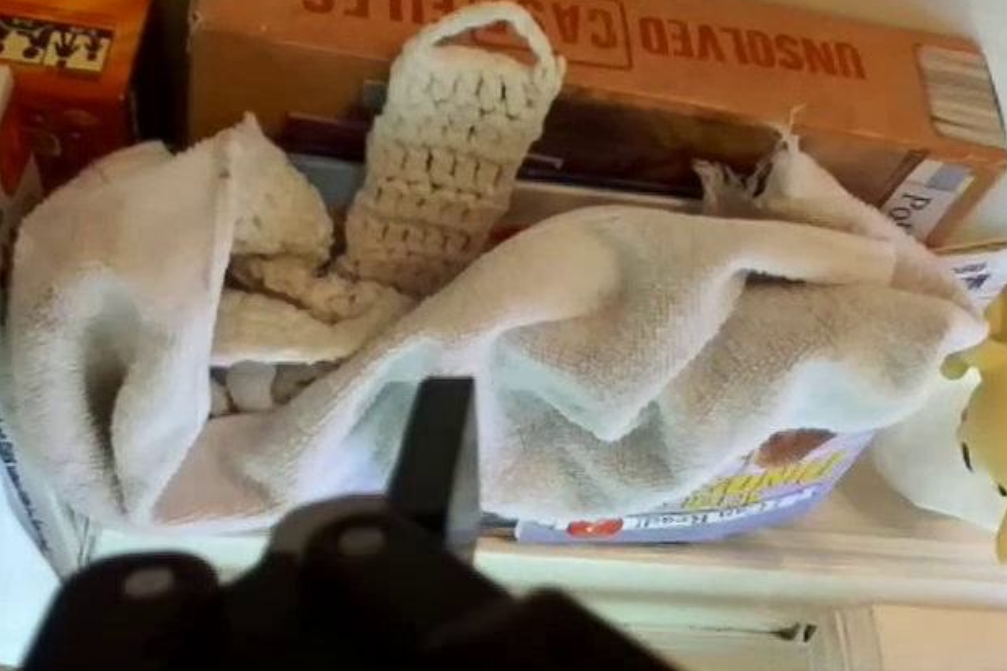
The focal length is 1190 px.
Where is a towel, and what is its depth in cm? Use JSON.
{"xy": [662, 337], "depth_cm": 33.1}
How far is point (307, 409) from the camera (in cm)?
34.1
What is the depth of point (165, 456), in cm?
32.7
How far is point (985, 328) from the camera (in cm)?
37.4
